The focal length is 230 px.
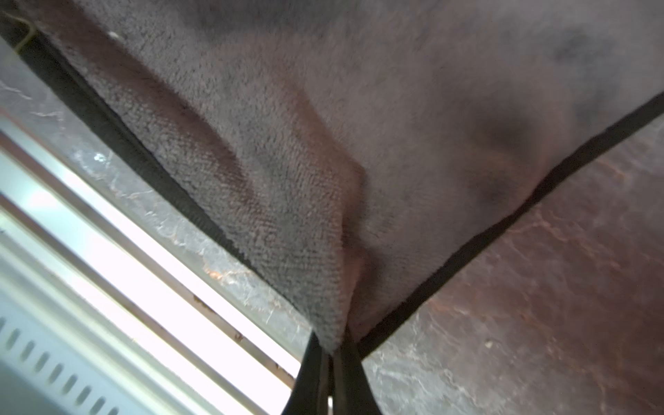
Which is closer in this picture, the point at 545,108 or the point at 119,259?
the point at 545,108

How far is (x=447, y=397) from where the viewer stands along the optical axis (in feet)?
0.455

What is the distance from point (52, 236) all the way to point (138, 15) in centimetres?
12.9

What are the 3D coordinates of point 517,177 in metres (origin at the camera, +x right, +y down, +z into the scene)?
(0.094, -0.013, 0.115)

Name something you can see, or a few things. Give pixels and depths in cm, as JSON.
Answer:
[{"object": "dishcloth", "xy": [359, 126], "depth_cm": 11.7}]

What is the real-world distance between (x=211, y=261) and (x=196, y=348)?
5.3cm

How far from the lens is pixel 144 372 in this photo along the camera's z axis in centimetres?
14.6

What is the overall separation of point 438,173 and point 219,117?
115mm

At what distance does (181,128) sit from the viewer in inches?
4.69

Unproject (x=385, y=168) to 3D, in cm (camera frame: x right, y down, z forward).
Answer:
(2.9, -1.7, 12.0)

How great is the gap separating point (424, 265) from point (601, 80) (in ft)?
0.388

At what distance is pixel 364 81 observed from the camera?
114 millimetres

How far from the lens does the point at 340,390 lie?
0.213 ft

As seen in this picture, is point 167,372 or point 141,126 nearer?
point 141,126

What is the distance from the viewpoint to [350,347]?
0.255ft

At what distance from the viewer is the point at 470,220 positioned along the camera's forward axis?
4.77 inches

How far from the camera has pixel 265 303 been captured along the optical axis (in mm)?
137
